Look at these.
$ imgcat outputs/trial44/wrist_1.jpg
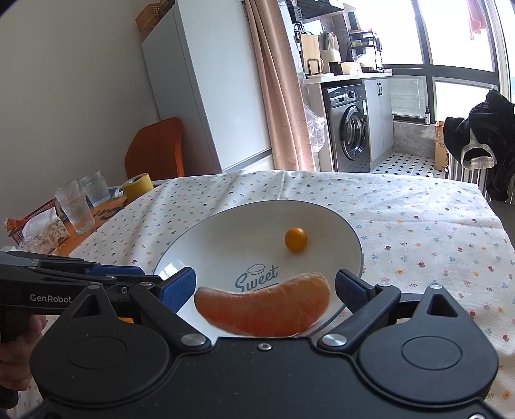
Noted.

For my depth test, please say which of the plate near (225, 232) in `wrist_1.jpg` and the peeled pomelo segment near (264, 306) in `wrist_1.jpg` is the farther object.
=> the plate
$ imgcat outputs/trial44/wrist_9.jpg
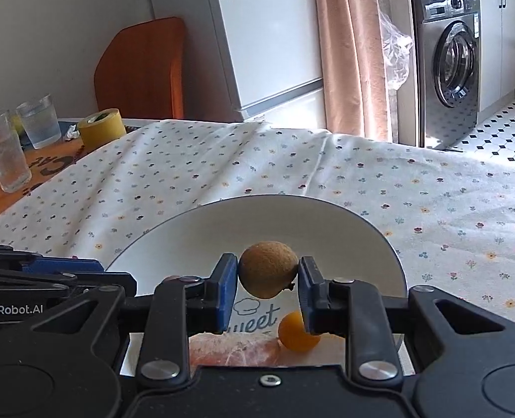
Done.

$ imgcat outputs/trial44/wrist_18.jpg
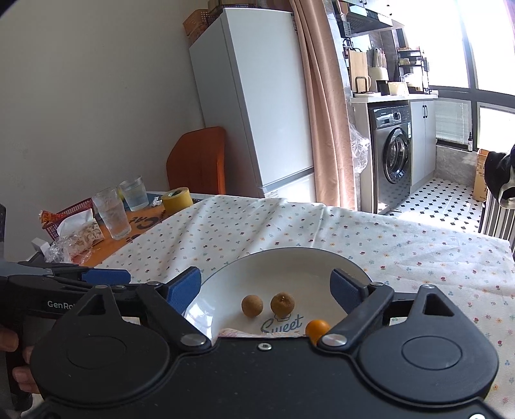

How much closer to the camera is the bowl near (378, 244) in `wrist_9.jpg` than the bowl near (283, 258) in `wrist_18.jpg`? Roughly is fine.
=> 0.08 m
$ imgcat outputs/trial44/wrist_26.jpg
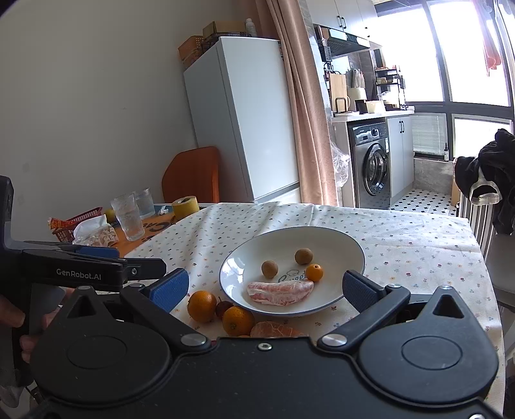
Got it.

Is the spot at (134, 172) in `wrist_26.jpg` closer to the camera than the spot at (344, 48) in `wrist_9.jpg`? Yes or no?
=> no
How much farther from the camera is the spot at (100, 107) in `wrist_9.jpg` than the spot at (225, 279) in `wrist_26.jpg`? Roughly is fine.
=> 0.96 m
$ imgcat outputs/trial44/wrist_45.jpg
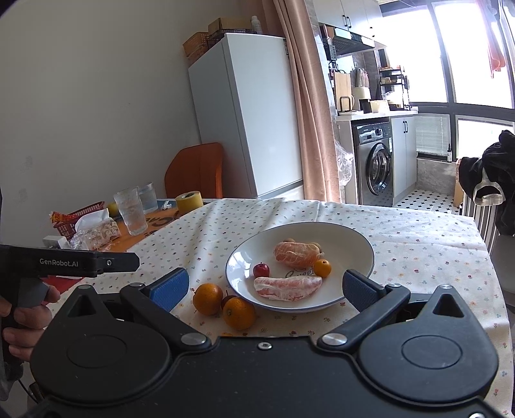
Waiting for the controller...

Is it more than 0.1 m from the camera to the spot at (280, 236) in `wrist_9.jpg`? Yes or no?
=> yes
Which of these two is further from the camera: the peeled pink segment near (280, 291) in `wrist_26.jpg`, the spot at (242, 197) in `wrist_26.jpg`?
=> the spot at (242, 197) in `wrist_26.jpg`
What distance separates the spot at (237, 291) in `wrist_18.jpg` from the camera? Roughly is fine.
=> 0.29 m
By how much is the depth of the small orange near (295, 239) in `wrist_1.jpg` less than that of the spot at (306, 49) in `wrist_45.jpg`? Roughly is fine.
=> 0.86 m
